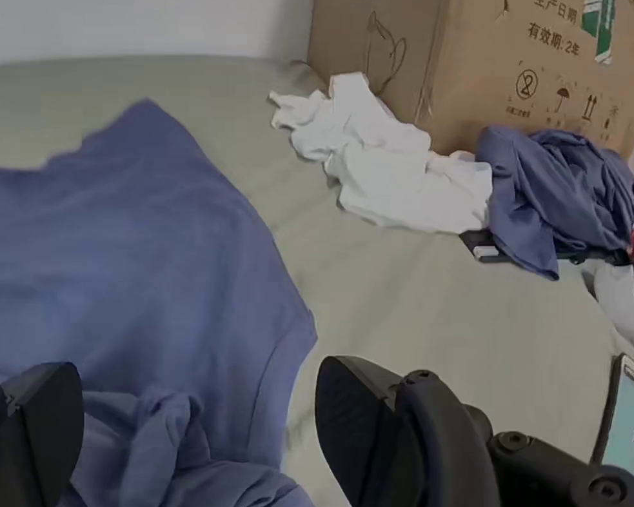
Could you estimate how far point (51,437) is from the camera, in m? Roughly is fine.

0.08 m

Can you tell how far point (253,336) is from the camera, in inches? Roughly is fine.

8 in

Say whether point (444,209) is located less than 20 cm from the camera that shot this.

no

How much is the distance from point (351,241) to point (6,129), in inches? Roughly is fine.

19 in

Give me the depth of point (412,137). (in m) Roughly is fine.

0.40 m

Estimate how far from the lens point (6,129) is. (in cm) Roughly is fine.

35 cm

